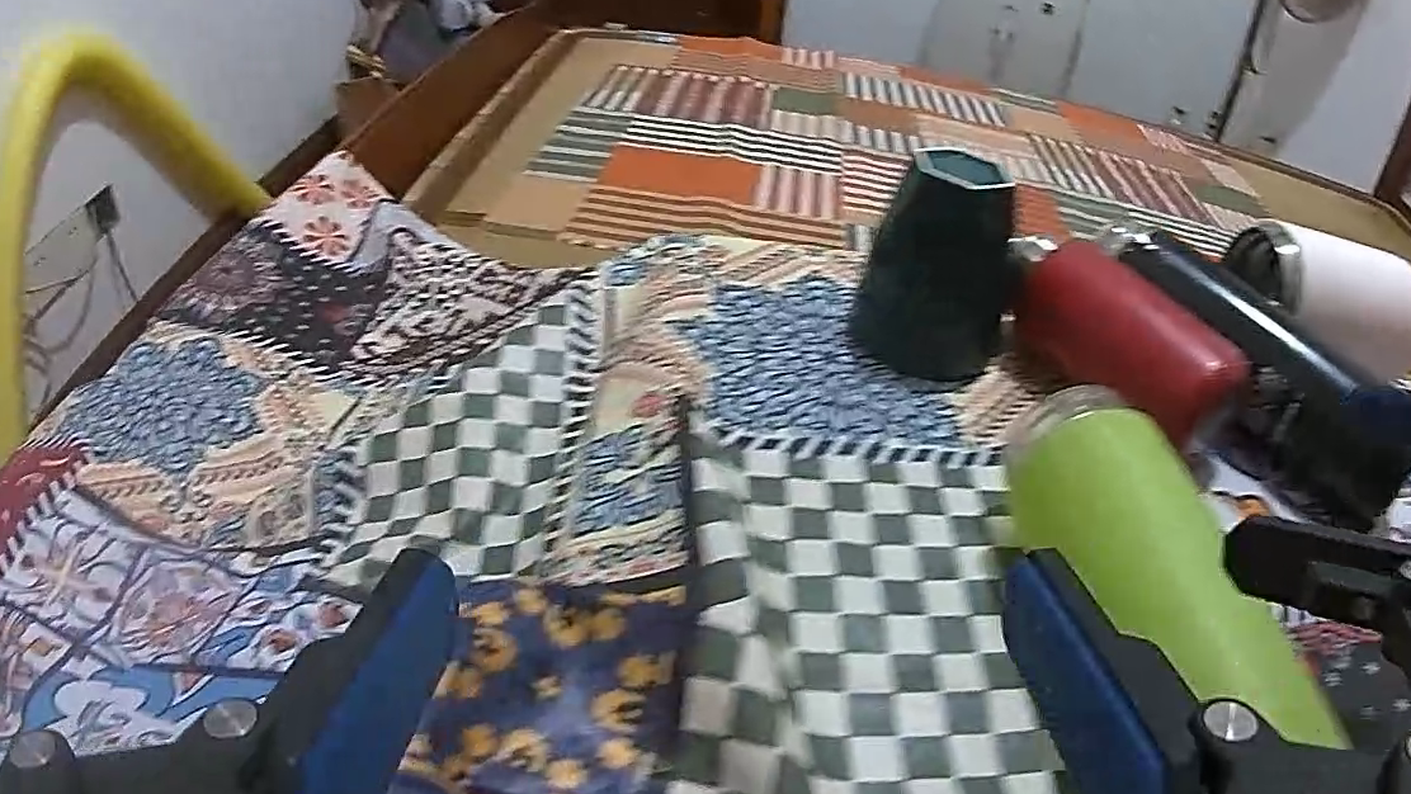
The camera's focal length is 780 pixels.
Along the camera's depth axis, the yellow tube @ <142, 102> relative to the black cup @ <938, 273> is farther.
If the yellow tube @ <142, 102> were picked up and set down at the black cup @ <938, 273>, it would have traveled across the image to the right.
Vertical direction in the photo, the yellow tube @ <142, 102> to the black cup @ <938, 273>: down.
